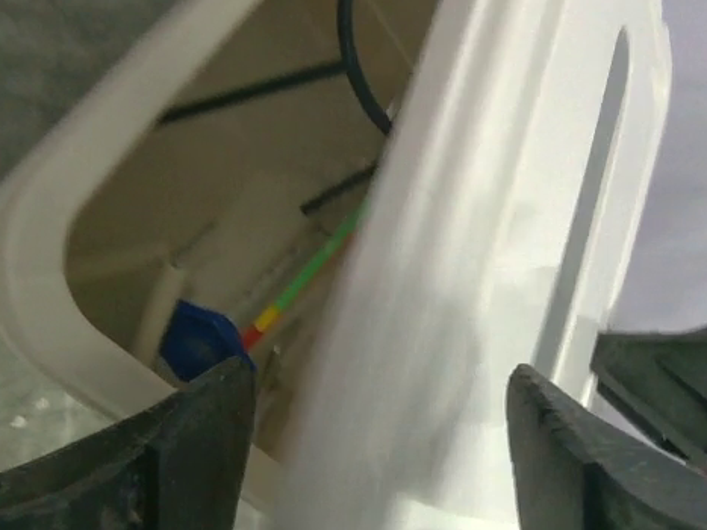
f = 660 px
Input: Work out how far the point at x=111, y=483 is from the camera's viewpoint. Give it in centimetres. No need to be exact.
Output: The camera is 8 cm from the point at x=111, y=483.
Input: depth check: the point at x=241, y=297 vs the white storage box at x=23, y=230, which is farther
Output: Farther: the point at x=241, y=297
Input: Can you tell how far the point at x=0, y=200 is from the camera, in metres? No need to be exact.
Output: I'd estimate 0.14 m.
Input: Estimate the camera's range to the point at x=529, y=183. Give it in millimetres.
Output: About 183 mm.
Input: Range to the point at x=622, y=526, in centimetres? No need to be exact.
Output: Approximately 7 cm.
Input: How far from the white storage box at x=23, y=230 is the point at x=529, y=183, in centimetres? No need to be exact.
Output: 13 cm or so.
